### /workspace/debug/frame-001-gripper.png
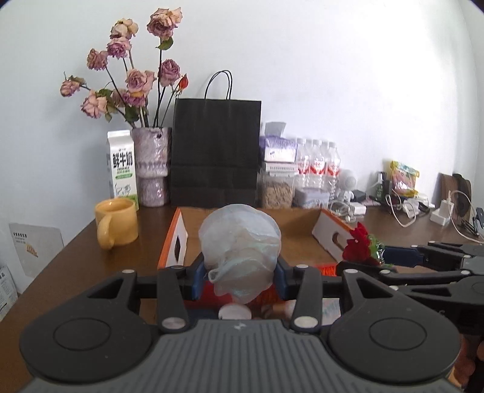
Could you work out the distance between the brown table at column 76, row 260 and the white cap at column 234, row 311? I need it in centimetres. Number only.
32.5
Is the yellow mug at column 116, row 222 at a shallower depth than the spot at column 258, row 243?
no
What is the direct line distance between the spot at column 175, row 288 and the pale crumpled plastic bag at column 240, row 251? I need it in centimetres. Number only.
4.6
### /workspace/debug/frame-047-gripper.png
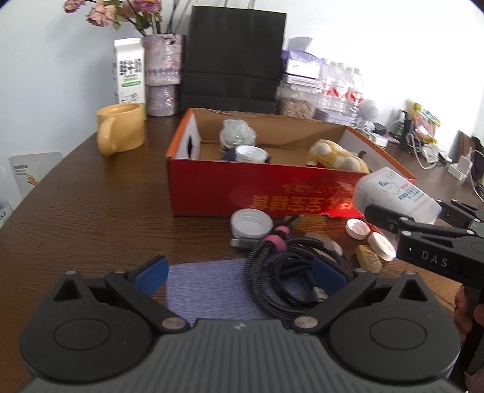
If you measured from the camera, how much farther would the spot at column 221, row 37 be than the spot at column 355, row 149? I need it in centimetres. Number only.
7.6
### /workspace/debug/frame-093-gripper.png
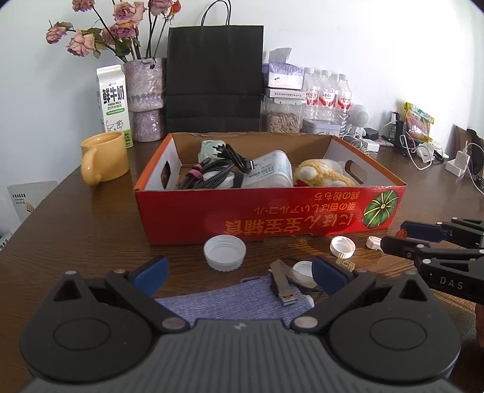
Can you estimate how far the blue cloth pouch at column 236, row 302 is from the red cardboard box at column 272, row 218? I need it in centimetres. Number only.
9.6
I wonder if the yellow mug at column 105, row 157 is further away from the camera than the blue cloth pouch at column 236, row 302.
yes
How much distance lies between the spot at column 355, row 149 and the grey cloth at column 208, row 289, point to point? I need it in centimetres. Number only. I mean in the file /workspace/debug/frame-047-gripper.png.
37.7
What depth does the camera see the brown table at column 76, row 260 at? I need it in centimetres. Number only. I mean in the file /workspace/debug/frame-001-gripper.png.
34.4
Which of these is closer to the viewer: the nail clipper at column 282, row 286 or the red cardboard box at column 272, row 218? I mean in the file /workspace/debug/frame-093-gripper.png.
nail clipper
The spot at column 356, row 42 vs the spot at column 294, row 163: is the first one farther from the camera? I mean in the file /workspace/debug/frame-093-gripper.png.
yes
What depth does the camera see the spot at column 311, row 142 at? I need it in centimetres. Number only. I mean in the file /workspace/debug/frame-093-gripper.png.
43.1
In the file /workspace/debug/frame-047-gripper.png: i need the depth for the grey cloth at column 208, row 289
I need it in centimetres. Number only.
17.3
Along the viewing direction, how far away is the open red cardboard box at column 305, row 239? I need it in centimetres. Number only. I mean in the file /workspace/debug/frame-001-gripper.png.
50.1
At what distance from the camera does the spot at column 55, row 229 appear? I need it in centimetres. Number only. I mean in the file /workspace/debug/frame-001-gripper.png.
74.1
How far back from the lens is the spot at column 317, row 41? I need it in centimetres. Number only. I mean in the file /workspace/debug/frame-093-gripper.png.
56.3
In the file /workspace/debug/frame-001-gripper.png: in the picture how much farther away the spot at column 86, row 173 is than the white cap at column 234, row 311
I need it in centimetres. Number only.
43.7
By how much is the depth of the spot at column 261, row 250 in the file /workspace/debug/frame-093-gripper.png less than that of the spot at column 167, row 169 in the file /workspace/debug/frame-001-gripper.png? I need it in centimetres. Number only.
40.2
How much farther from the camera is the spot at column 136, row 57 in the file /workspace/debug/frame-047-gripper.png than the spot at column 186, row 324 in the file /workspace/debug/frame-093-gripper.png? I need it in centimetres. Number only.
37.8
